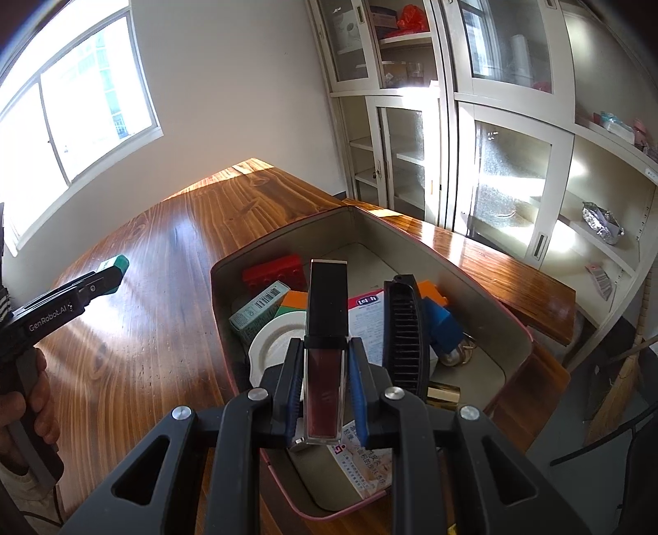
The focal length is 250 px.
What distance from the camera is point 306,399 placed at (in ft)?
0.351

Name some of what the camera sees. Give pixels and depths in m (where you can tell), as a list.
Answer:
- barcode (270, 296): 0.238 m
- blue brick (440, 325): 0.150 m
- pink tin box (222, 288)
- black cap (325, 337): 0.113 m
- black comb (405, 325): 0.146 m

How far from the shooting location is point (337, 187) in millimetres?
1642

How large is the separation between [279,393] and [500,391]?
118 mm

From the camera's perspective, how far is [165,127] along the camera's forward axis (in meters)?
0.926

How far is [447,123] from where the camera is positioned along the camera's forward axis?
71.5 cm

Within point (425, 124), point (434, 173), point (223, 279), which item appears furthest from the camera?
point (434, 173)

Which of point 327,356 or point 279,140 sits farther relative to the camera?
point 279,140

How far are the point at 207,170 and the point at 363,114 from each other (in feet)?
3.357

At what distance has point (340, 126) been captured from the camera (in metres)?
1.351

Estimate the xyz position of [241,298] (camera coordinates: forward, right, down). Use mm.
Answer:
(277, -95, 19)

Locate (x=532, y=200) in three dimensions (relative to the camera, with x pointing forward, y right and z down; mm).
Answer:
(611, 712, -276)

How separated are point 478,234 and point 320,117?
111.1 cm

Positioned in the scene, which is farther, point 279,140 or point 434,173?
point 279,140

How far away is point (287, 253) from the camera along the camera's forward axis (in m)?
0.284

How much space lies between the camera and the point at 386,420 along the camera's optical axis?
0.226ft

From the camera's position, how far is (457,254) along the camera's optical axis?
28.18 inches

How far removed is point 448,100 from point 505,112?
0.746 feet
